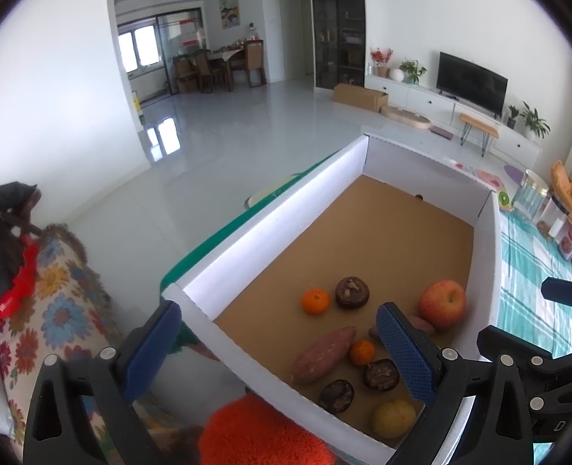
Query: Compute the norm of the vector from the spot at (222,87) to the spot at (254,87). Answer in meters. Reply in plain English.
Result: Measured point to point, the spot at (222,87) and the spot at (254,87) are 0.595 m apart.
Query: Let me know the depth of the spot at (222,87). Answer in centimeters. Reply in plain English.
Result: The range from the camera to the spot at (222,87) is 351.0 cm.
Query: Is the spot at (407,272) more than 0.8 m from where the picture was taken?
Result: No
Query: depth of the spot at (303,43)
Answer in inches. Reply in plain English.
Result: From the viewpoint of this photo, the spot at (303,43) is 134.8 in away.
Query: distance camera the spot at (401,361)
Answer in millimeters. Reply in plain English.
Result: The spot at (401,361) lies at roughly 73 mm from the camera.
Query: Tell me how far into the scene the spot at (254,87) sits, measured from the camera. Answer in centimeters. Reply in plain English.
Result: Seen from the camera, the spot at (254,87) lies at a depth of 343.2 cm.
